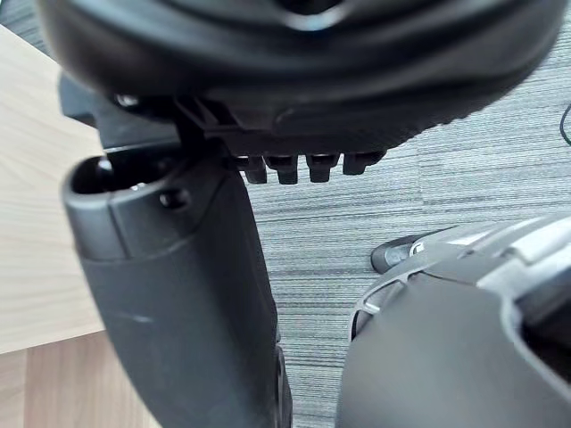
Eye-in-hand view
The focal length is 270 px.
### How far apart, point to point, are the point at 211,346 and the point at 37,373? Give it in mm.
873mm

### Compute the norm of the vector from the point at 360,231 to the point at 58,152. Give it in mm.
541mm

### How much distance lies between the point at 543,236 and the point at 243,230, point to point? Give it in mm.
126mm

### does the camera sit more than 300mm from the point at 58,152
yes

